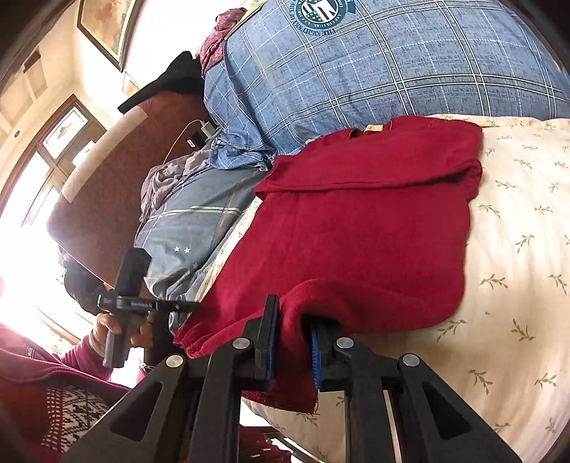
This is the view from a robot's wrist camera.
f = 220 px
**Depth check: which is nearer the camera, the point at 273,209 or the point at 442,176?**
the point at 442,176

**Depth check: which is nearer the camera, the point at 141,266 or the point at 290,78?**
the point at 141,266

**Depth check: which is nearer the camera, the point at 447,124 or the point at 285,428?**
the point at 285,428

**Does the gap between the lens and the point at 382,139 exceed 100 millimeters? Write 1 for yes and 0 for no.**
1

